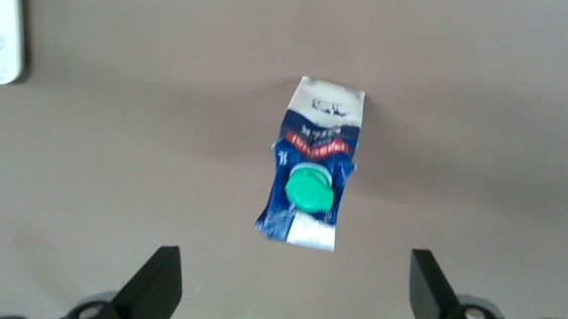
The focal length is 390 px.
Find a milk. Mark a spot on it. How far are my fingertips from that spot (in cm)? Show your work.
Where the fingertips would meet: at (299, 258), depth ≈ 16.4 cm
Milk: at (314, 176), depth ≈ 26.6 cm
Forward = object depth − fingertip depth = 26.6 − 16.4 = 10.2 cm
Right of the fingertips ≈ 0.3 cm
Down from the fingertips ≈ -1.9 cm
Straight-line distance = √(forward² + right² + down²) = √(10.2² + 0.3² + (-1.9)²) = 10.4 cm
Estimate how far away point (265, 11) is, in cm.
42.9
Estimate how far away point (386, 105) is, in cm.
45.1
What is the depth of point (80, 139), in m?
0.508
